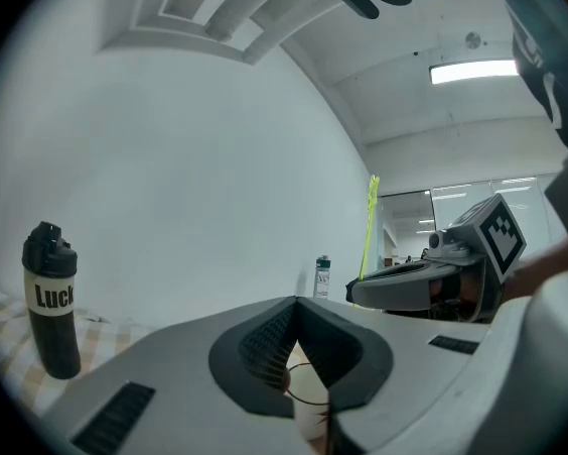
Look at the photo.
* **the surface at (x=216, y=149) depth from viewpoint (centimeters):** 45.0
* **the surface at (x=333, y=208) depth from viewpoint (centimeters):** 104.7
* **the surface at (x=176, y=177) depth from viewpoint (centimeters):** 37.0
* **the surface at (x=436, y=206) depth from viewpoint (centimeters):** 171.1
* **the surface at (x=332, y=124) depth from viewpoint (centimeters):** 118.6
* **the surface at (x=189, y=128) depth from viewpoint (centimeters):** 38.3
